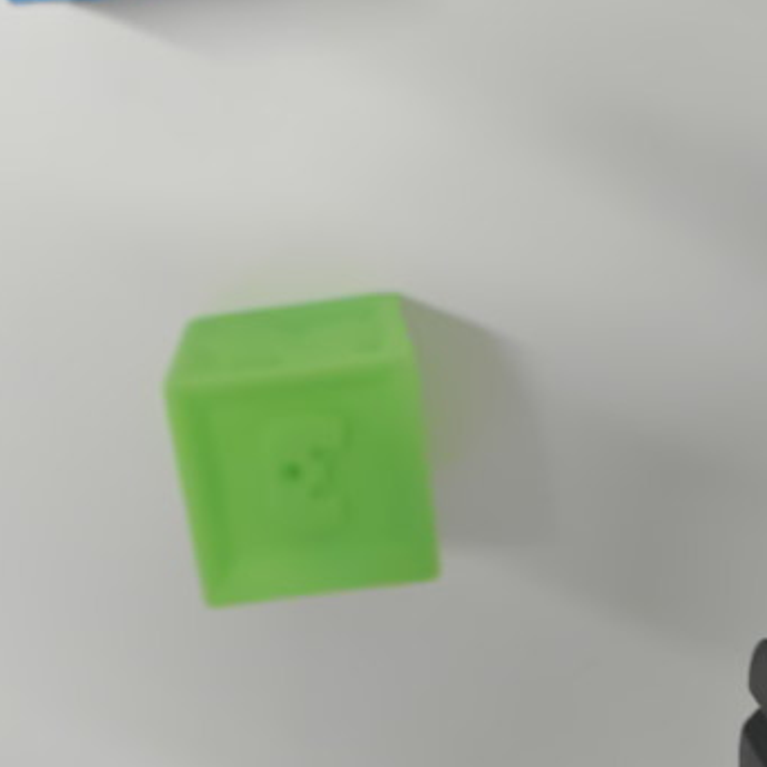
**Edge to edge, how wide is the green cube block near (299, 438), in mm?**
53

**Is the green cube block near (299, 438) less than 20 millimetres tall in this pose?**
No.

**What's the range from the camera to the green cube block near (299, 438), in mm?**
242

